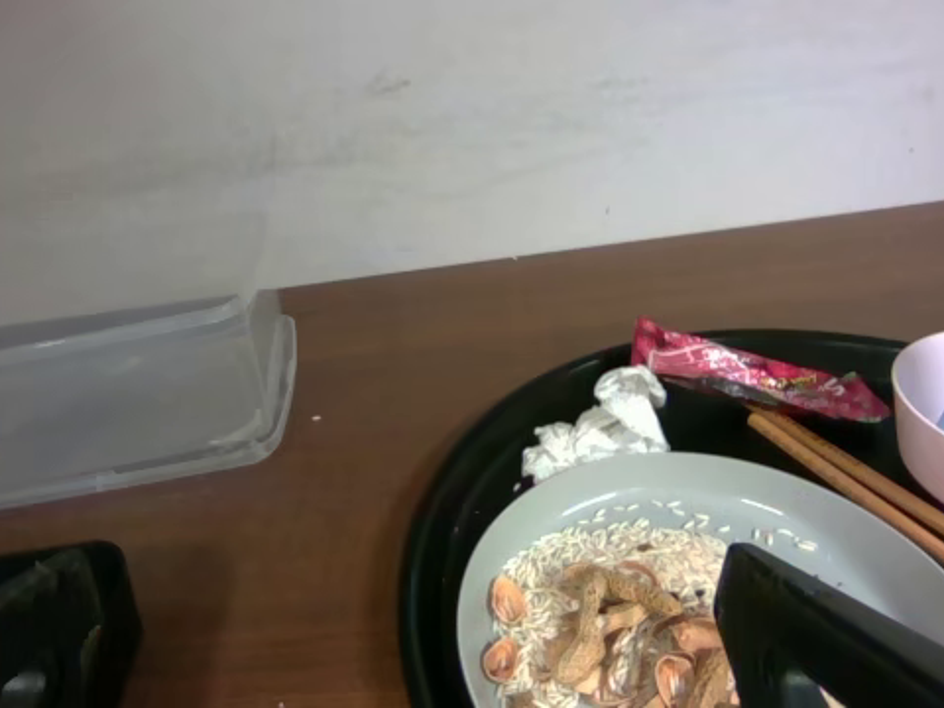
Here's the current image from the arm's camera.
Prompt: Relative to the rice at x=683, y=557, is steering to the right a move toward or away from it?
Response: toward

Prompt: For the quickest grab of the rice at x=683, y=557, should the gripper parked at the right or left edge of the picture be used?
Response: right

